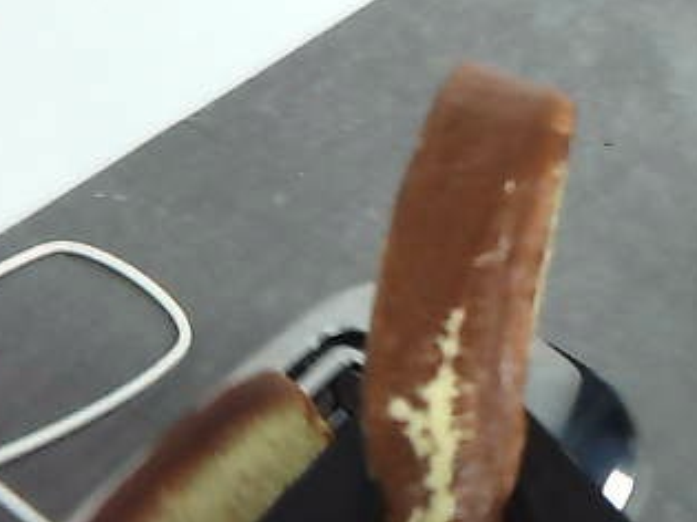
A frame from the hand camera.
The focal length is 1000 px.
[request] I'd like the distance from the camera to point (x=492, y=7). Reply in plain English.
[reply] In camera coordinates, point (x=492, y=7) has a depth of 92.3 centimetres.
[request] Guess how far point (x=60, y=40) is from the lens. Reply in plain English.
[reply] Point (x=60, y=40) sits 71.0 centimetres from the camera.
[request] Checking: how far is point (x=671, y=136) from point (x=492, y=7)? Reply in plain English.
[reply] The estimated distance from point (x=492, y=7) to point (x=671, y=136) is 23.9 centimetres.
